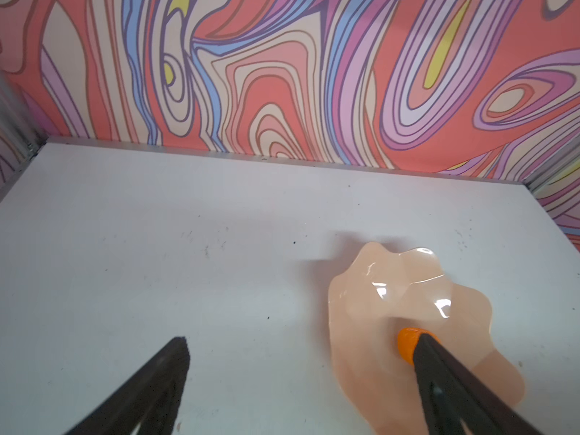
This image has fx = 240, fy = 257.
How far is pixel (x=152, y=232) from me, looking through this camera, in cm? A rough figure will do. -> 39cm
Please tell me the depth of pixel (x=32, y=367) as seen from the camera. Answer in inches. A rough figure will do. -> 11in
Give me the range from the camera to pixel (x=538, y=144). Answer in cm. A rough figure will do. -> 59cm
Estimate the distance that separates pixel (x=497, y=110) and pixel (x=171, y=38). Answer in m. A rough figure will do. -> 0.66m
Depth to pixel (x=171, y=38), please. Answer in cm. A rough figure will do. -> 39cm
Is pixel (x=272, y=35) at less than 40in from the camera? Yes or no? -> Yes
